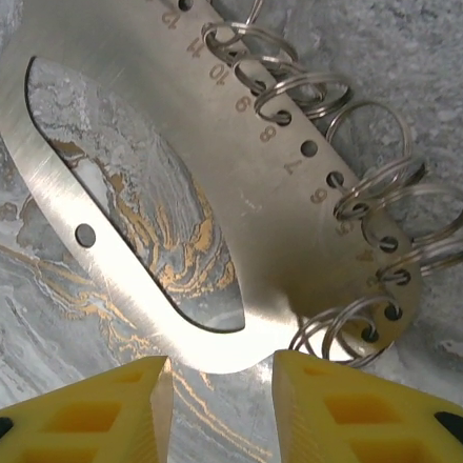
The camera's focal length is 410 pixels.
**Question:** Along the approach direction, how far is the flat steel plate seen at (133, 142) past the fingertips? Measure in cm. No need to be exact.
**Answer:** 5 centimeters.

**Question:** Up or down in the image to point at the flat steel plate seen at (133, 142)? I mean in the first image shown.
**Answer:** Go up.

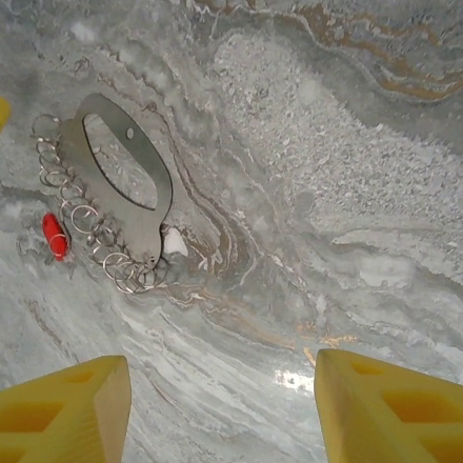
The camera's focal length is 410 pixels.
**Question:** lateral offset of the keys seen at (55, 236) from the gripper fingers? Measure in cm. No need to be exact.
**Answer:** About 14 centimeters left, I think.

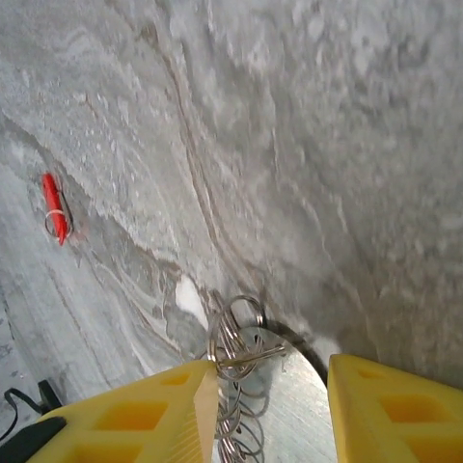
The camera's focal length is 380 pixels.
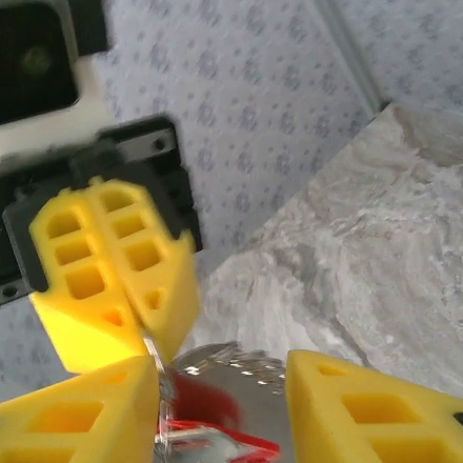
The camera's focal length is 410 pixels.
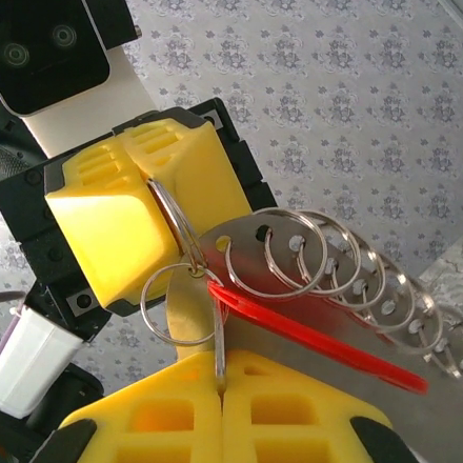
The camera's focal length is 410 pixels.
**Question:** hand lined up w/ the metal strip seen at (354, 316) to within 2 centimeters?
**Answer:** No

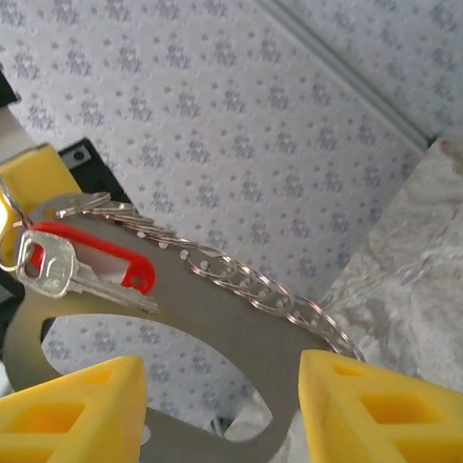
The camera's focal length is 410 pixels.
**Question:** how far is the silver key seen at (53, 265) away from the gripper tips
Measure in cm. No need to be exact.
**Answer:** The gap is 8 centimeters.

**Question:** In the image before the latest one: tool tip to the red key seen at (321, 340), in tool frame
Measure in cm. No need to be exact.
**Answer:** 2 centimeters right, 1 centimeter up and 0 centimeters back to reach the red key seen at (321, 340).

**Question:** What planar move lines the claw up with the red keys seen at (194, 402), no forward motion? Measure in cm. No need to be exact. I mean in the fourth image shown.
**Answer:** 1 centimeter left and 3 centimeters down, then it's aligned.

